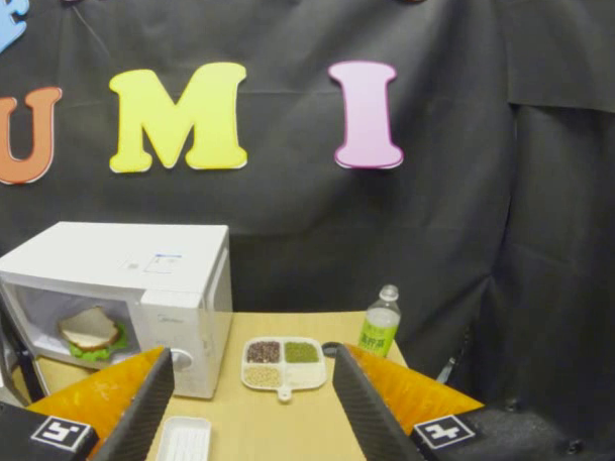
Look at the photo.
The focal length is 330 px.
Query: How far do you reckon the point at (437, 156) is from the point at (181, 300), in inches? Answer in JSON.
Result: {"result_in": 28.0}
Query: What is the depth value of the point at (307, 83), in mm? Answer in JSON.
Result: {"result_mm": 712}
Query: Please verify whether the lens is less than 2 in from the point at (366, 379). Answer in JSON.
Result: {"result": false}
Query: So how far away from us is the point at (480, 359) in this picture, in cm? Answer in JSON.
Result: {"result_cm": 88.1}
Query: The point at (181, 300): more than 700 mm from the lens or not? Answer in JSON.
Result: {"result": false}
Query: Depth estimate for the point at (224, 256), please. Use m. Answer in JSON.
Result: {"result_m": 0.595}
